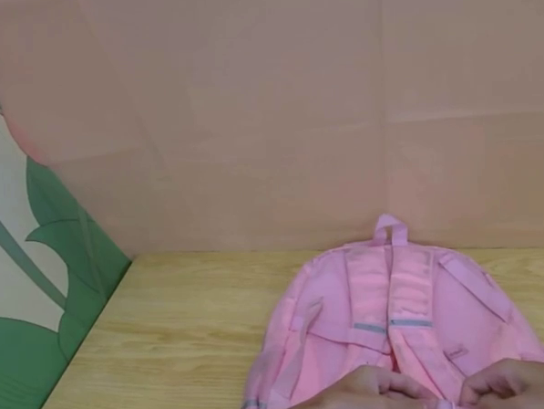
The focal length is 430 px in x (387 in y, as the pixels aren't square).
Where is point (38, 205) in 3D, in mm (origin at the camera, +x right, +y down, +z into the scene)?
(-339, 4, 644)

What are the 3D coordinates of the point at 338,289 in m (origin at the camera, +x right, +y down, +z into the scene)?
(0.099, 0.140, 0.622)

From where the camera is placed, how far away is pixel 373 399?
1.210 ft

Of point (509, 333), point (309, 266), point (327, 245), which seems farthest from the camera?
point (327, 245)

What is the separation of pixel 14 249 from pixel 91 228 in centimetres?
16.6

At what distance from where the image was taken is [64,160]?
0.666 metres

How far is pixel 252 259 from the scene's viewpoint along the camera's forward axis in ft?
2.600

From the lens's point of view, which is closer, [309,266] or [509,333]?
[509,333]

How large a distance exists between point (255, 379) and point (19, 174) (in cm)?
44.3

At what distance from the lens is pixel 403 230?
68.4cm

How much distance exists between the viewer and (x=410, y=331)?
0.521 m

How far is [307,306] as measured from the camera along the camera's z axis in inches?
24.06

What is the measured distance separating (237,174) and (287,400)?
1.153 feet

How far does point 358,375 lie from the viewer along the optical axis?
16.08 inches

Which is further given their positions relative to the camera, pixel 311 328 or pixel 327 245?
pixel 327 245

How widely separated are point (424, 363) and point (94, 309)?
0.546 m

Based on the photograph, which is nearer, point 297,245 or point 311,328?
point 311,328

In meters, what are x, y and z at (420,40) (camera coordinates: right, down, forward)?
(0.163, -0.198, 0.484)

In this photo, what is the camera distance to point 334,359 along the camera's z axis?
0.524 metres

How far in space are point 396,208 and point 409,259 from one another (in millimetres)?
90

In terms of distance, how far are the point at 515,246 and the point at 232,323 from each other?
1.563 feet

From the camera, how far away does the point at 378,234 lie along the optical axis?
676 mm

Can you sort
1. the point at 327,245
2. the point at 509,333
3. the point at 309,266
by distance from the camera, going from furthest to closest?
the point at 327,245 → the point at 309,266 → the point at 509,333
